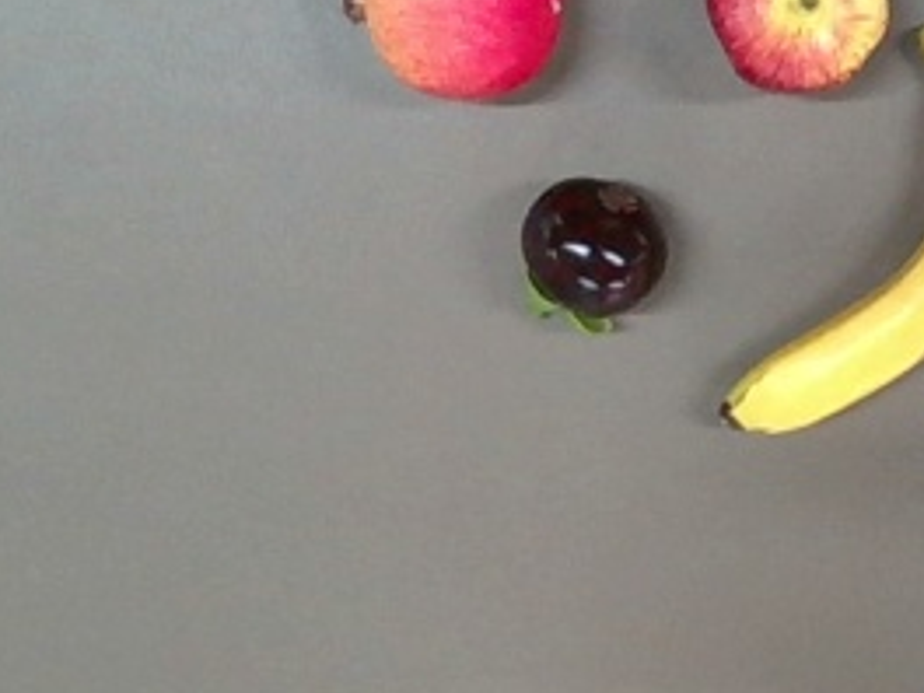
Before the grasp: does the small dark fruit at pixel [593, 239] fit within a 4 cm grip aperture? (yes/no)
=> No
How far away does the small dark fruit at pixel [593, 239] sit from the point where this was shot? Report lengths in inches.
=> 22
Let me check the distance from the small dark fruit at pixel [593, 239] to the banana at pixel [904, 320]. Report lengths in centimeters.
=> 13
